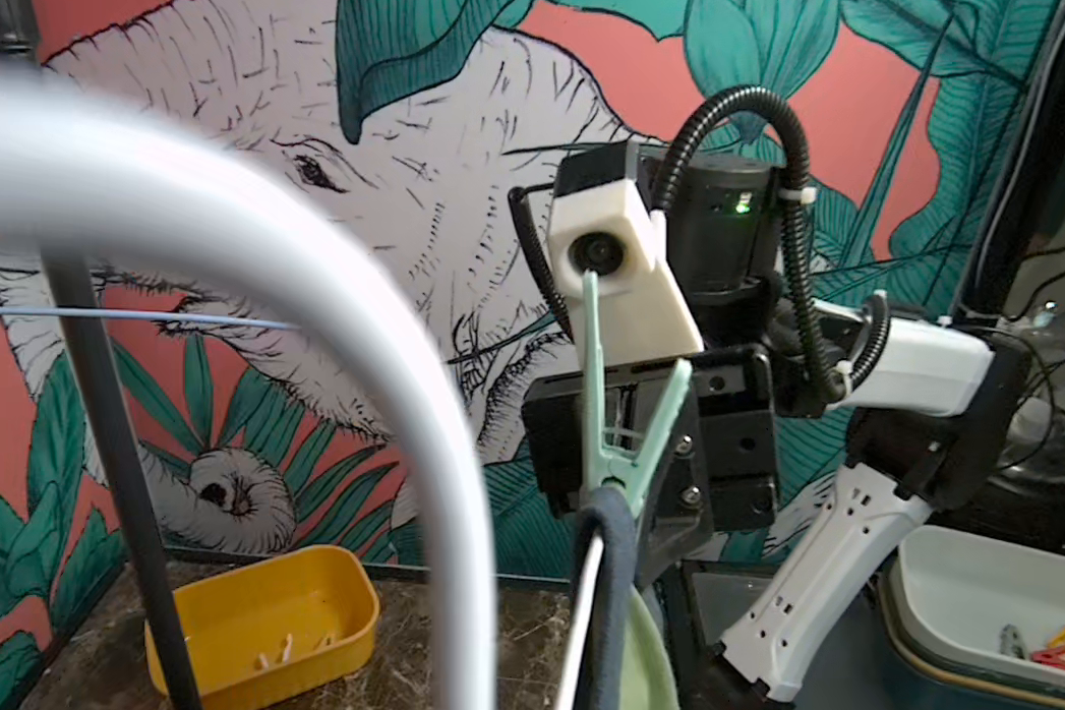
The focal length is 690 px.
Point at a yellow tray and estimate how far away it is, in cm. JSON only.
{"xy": [300, 675], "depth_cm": 74.5}
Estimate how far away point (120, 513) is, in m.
0.455
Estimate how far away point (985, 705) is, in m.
0.699
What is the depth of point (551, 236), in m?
0.234
